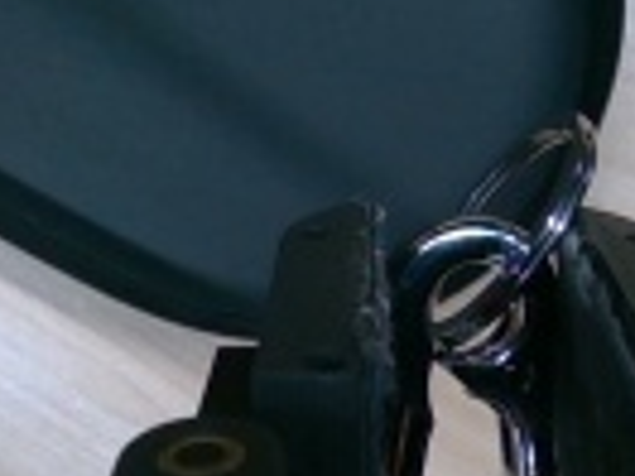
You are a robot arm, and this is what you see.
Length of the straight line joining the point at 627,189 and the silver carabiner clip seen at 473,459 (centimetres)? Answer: Roughly 7.9 centimetres.
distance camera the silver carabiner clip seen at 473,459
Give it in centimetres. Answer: Close to 26.3 centimetres.
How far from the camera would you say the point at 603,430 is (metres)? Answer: That's 0.083 metres.
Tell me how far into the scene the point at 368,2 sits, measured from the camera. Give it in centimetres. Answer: The camera is 26.0 centimetres from the point at 368,2.
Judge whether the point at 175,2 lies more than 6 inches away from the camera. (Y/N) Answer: Y.
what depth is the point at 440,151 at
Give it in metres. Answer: It's roughly 0.260 metres from the lens.
